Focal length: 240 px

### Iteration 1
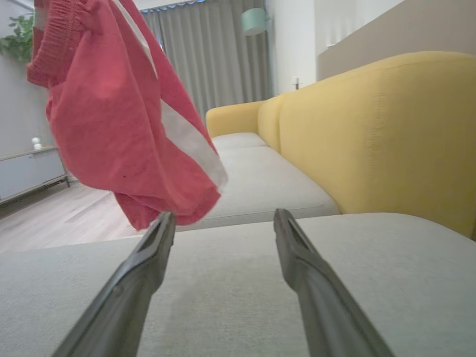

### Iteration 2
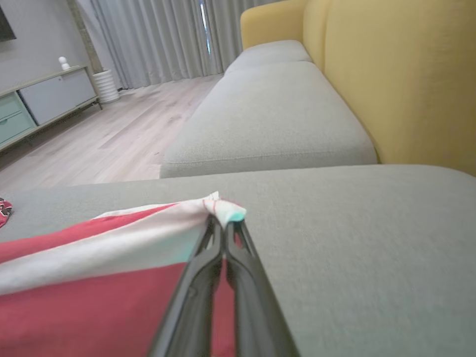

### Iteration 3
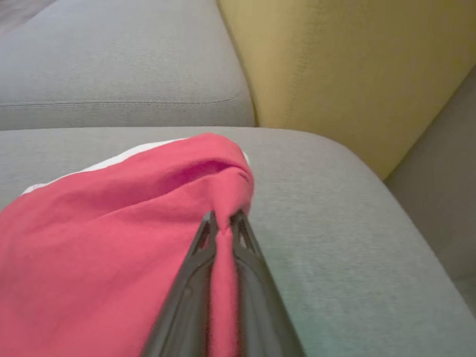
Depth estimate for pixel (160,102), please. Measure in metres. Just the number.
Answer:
0.41
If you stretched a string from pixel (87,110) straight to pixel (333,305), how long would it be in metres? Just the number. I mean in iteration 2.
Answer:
3.55
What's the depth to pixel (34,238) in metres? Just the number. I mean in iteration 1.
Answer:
1.46
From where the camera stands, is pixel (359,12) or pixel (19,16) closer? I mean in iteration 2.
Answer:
pixel (359,12)
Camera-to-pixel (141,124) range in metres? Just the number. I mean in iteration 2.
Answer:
2.14
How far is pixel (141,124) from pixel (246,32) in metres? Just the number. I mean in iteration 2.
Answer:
1.40
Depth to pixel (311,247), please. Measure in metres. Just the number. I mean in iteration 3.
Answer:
0.20
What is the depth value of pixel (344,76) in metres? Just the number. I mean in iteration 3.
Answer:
0.37
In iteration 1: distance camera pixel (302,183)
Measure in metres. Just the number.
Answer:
0.81
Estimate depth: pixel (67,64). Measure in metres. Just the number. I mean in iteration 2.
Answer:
2.64
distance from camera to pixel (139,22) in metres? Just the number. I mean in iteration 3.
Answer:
0.62
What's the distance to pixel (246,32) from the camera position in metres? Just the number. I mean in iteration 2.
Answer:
2.54
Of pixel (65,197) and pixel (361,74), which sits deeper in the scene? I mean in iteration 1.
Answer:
pixel (65,197)
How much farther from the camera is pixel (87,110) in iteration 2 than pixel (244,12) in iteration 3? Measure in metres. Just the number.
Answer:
2.39
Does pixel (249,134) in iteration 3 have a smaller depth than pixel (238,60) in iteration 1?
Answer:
Yep
